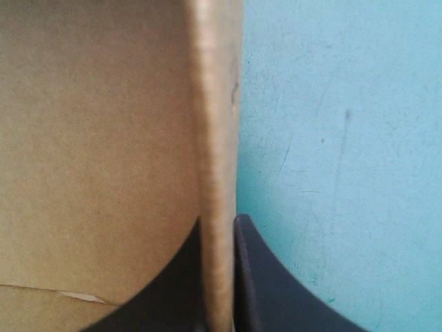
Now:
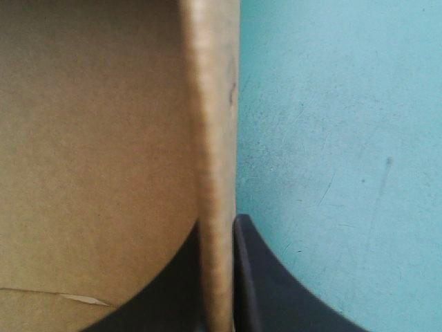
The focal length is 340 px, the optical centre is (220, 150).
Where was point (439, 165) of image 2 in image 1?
[401, 111]
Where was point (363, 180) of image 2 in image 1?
[323, 140]
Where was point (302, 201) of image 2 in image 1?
[261, 173]
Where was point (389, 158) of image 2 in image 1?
[347, 111]
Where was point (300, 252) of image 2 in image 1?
[265, 228]
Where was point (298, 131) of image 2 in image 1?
[247, 95]
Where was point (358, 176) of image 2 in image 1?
[317, 135]
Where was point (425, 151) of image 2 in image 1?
[385, 97]
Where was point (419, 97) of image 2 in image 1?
[375, 35]
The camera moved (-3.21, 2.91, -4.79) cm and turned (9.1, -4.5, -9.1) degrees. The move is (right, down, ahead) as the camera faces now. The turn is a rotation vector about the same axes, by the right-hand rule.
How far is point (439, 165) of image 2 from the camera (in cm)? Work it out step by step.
Match in image 1: (401, 111)
Lens distortion: small
Without the rotation = (401, 111) rotated by (-9.1, 4.5, 9.1) degrees = (437, 197)
Parallax in y = 197 - 165 = 32 px
Pixels from centre = 197 - 150 = 47 px
Depth = (focal length * move down - pixels from centre * move ahead) / parallax = (340 * 2.91 - 47 * (-4.79)) / 32 = (989.4 - (-225.13)) / 32 = 1214.53 / 32 = 38.0 cm
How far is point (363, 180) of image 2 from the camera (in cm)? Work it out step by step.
Match in image 1: (323, 140)
Lens distortion: small
Without the rotation = (323, 140) rotated by (-9.1, 4.5, 9.1) degrees = (350, 214)
Parallax in y = 214 - 180 = 34 px
Pixels from centre = 214 - 150 = 64 px
Depth = (focal length * move down - pixels from centre * move ahead) / parallax = (340 * 2.91 - 64 * (-4.79)) / 34 = (989.4 - (-306.56)) / 34 = 1295.96 / 34 = 38.1 cm
